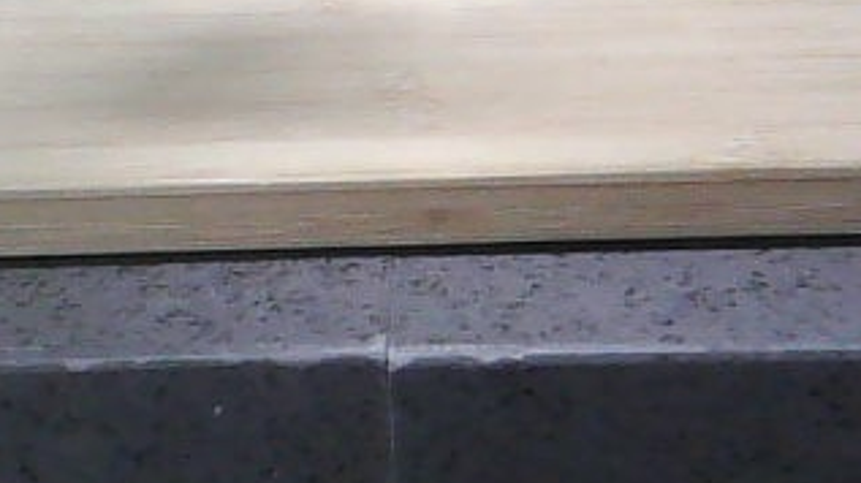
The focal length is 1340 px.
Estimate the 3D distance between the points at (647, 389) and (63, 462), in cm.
11.0
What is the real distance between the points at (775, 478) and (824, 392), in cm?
2.1
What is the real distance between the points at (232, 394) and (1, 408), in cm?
4.3
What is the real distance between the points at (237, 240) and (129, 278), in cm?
2.3
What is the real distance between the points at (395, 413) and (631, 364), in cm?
4.5
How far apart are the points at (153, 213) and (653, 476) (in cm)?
11.0
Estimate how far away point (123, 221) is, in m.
0.267
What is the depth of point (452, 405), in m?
0.246
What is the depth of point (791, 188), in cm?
26.8
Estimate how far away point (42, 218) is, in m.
0.266
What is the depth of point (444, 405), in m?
0.246
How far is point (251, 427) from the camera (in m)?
0.249
